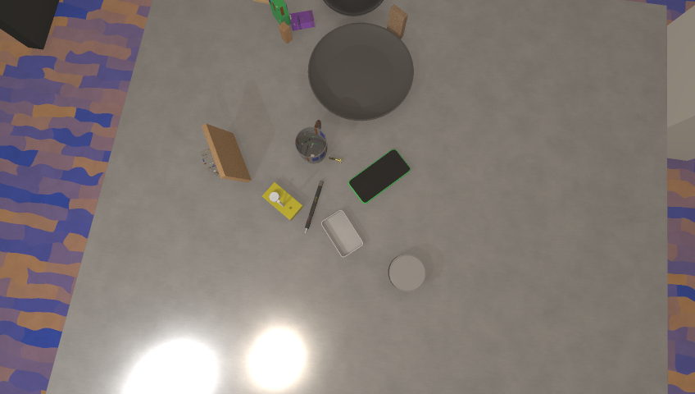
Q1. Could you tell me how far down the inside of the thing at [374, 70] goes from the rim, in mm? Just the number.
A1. 25

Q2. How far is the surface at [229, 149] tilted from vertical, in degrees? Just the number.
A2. 19

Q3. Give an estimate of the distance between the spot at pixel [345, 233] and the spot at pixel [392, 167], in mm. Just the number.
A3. 197

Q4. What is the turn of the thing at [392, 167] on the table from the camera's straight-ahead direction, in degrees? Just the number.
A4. 55

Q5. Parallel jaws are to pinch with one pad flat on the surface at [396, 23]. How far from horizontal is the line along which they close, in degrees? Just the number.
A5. 0

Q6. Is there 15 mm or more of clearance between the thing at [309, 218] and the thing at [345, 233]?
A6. Yep.

